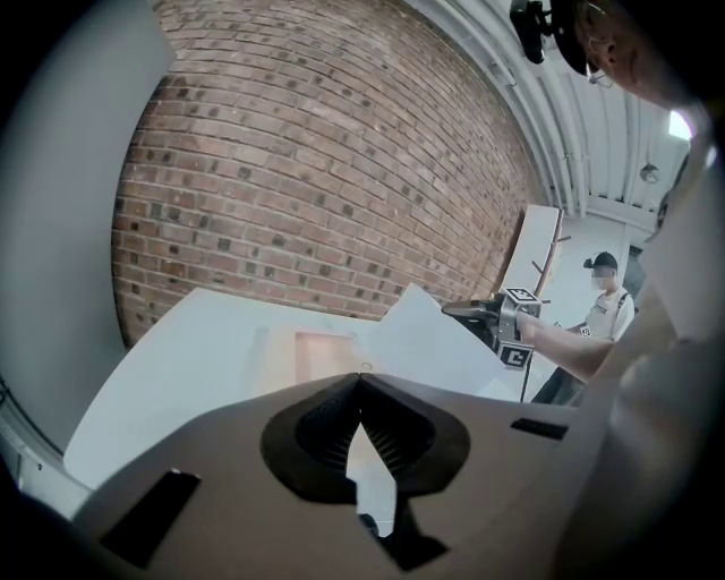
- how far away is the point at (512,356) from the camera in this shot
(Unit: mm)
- 206 millimeters, roughly.
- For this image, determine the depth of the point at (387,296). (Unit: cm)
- 80.4 centimeters.
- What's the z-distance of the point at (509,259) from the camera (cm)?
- About 117.1 centimeters.
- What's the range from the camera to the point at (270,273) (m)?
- Maybe 0.564 meters.
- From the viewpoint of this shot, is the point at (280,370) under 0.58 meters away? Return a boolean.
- true
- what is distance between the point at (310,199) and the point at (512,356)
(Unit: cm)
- It comes to 65.8 centimeters.
